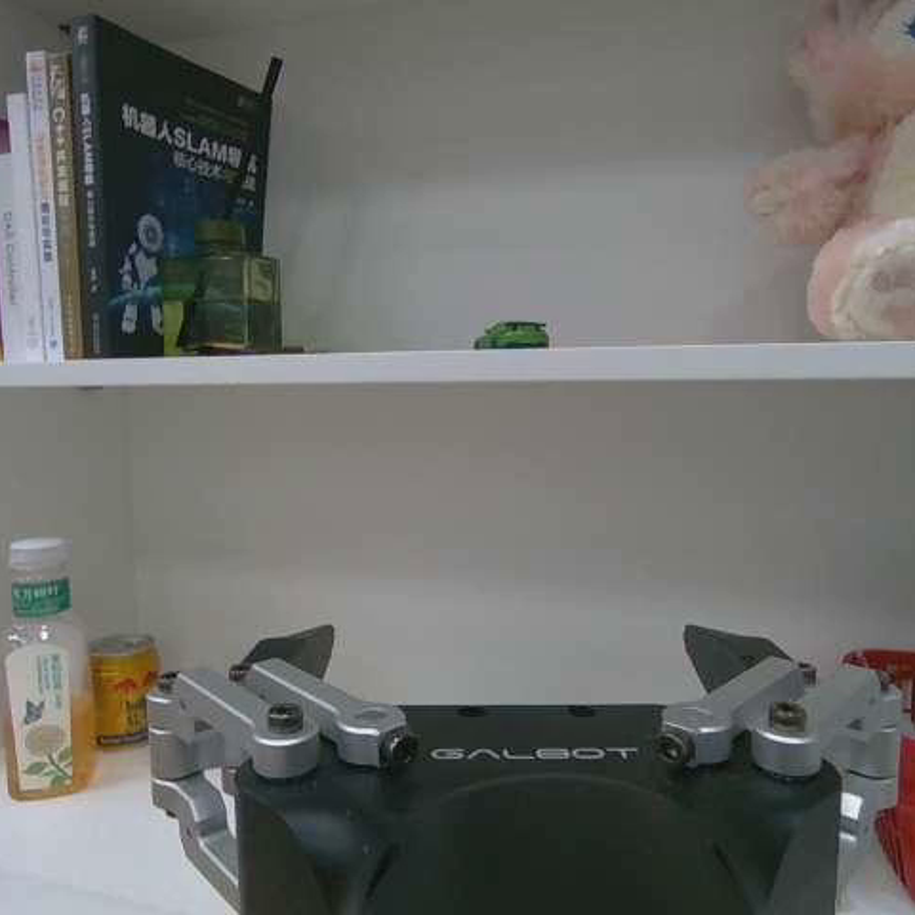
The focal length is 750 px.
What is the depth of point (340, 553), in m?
0.738
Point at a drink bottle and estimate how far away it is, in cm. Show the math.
Pixel: (44, 668)
Endpoints: (45, 538), (50, 797)
Span in pixels = √((50 − 45)² + (797 − 538)²) = 259 px
Real span ≈ 20.6 cm
Depth = focal length × real span / span in pixels = 750 × 20.6 / 259 = 59.7 cm
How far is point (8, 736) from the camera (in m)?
0.580
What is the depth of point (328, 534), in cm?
74.0
